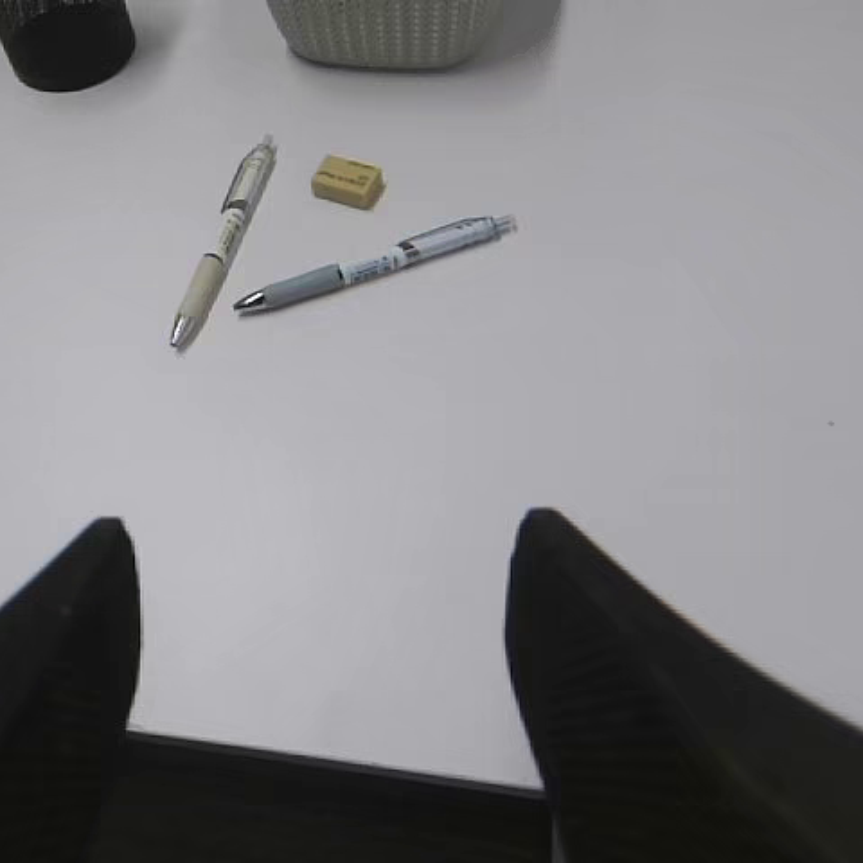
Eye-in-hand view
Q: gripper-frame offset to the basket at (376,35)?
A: The move that takes the tool tip to the basket, in its own frame, is 1.4 inches right, 2.1 inches up and 16.6 inches forward.
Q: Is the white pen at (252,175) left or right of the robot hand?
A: Horizontally, the white pen at (252,175) is offset from the gripper to the left.
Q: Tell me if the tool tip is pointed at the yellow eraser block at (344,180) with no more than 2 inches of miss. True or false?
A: True.
